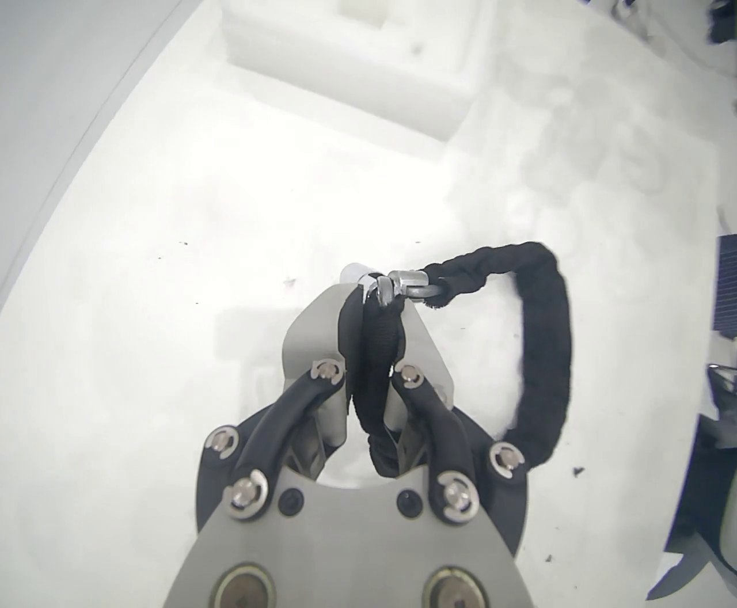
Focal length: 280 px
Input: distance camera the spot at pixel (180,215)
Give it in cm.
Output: 19.9 cm
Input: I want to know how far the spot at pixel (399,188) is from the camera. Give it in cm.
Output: 22.5 cm
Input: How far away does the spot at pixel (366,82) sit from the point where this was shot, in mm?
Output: 206 mm
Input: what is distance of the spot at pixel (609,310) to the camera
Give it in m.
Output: 0.236 m
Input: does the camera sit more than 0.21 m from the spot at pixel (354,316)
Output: No
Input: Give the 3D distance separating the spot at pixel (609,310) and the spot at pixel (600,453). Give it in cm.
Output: 12.5 cm
